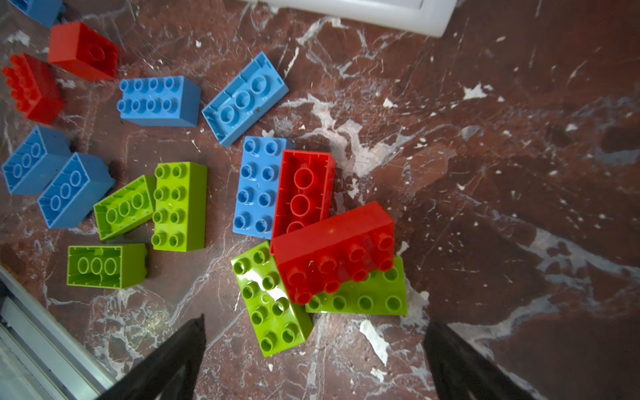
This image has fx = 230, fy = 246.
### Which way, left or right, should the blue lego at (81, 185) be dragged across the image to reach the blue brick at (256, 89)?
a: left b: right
b

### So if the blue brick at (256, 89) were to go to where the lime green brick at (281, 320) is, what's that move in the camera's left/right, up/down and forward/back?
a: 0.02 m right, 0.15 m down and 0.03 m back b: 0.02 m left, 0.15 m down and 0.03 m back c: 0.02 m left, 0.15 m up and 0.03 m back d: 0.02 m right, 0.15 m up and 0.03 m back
a

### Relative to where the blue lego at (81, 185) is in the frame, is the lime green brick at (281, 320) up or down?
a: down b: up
a

